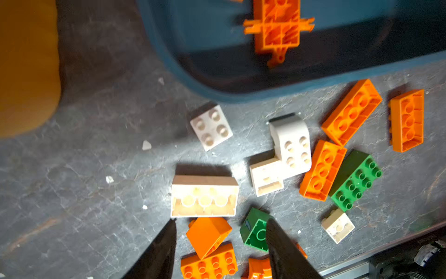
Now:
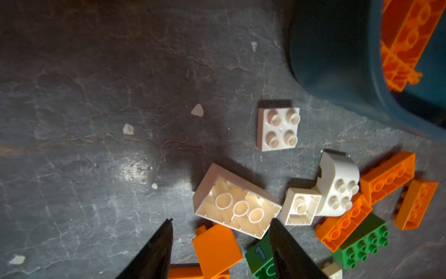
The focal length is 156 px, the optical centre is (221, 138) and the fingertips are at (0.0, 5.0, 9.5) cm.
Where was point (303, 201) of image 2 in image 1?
[265, 172]
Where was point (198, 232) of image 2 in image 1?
[189, 226]
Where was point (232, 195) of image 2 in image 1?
[193, 194]
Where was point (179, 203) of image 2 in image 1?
[168, 211]
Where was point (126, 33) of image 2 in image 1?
[77, 123]
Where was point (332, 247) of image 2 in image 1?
[321, 197]
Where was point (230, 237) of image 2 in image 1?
[209, 223]
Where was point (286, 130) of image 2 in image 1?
[216, 126]
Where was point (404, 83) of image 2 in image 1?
[298, 36]
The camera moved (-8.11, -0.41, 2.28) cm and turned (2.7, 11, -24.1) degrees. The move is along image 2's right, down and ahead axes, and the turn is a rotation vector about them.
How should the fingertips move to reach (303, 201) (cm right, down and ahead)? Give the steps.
Same point in image 1: (265, 172)
Lens distortion: small
Corrected for the turn = (265, 172) rotated by (-2.7, -11, 24.1) degrees = (216, 187)
Parallax in x = 216 - 303 = -87 px
Pixels from centre = 216 - 221 = -5 px
Depth = (focal length × move right - pixels from centre × move ahead) / parallax = (156 × (-8.11) - (-5) × 2.28) / (-87) = (-1265.16 - (-11.4)) / (-87) = -1253.76 / (-87) = 14.4 cm
Right of the camera ≈ 7.5 cm
Down from the camera ≈ 5.5 cm
Offset = (right, down, depth) - fingertips = (7.5, 5.5, 14.4) - (0.0, 5.0, 9.5) = (7.5, 0.5, 4.9) cm
Between the fingers? no
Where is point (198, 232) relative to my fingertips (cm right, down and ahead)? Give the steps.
Same point in image 1: (189, 226)
Lens distortion: small
Corrected for the turn = (189, 226) rotated by (-2.7, -11, 24.1) degrees = (116, 214)
Parallax in x = 116 - 198 = -82 px
Pixels from centre = 116 - 221 = -105 px
Depth = (focal length × move right - pixels from centre × move ahead) / parallax = (156 × (-8.11) - (-105) × 2.28) / (-82) = (-1265.16 - (-239.4)) / (-82) = -1025.76 / (-82) = 12.5 cm
Right of the camera ≈ -1.9 cm
Down from the camera ≈ 7.0 cm
Offset = (right, down, depth) - fingertips = (-1.9, 7.0, 12.5) - (0.0, 5.0, 9.5) = (-1.9, 2.0, 3.0) cm
Between the fingers? no
